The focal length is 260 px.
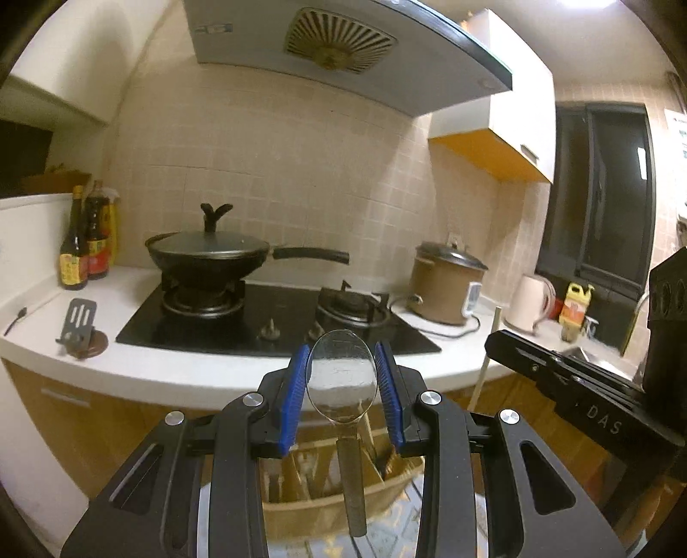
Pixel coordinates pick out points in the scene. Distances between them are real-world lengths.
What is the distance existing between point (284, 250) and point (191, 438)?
538 mm

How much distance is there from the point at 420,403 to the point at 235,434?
57 millimetres

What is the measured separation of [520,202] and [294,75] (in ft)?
3.843

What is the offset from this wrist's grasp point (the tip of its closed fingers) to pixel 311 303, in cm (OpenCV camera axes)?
(-9.0, 1.8, 63.1)

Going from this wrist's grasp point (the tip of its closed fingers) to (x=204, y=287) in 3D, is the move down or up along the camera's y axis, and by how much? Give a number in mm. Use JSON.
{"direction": "up", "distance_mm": 29}

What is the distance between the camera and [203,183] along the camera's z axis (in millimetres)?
741

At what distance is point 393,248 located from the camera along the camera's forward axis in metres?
1.071

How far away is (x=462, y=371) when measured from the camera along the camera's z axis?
540mm

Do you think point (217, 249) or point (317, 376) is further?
point (217, 249)

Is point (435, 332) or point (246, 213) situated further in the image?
point (246, 213)

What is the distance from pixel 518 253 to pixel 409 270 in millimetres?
598

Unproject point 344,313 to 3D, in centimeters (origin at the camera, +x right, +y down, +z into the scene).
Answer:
(0.2, 7.7, 70.9)

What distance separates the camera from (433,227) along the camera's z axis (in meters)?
1.112

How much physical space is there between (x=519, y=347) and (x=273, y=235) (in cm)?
85.7

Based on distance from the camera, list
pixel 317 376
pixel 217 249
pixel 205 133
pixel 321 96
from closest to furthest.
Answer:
pixel 317 376, pixel 217 249, pixel 205 133, pixel 321 96

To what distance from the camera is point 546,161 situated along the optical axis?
0.821 metres

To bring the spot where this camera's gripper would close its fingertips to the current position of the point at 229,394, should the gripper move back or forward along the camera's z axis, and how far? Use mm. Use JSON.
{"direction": "forward", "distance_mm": 218}

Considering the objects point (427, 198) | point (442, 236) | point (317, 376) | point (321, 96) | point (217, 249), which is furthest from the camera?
point (442, 236)

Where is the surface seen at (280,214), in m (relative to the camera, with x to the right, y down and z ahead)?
(-0.217, -0.241, 0.871)

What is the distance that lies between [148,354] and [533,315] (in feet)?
4.027

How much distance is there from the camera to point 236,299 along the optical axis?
0.629 metres

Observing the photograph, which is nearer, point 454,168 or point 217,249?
point 217,249

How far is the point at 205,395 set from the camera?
33.5 cm

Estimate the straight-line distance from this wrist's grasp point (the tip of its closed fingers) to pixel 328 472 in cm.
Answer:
23.9

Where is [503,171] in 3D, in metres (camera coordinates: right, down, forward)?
(0.776, -0.552, 1.025)

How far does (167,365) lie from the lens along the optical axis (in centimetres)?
34.3

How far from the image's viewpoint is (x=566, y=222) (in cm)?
110.6
